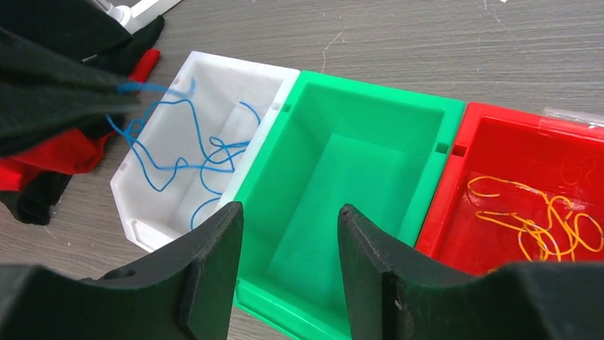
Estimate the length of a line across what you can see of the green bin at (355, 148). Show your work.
Real size ≈ 18.4 cm
Edges: (270, 324), (393, 89)
Size in pixels = √((393 − 270)² + (324 − 89)²) = 265 px
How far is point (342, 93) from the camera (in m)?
0.254
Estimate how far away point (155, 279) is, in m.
0.069
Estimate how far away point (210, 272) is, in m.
0.090
